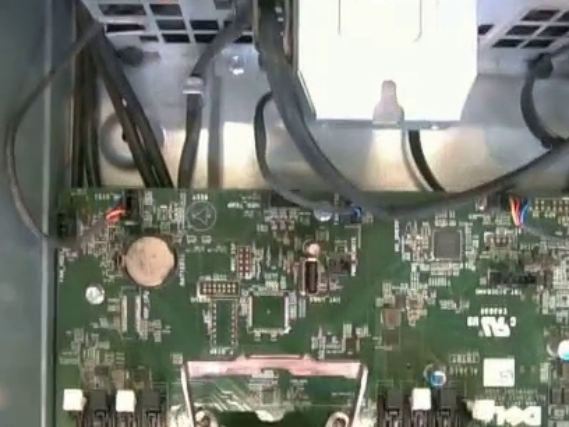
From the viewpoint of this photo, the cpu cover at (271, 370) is 22.5 centimetres away.
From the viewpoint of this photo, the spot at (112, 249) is 22.6 centimetres away.
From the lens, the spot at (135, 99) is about 23.9 centimetres away.
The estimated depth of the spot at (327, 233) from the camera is 23.1 centimetres.
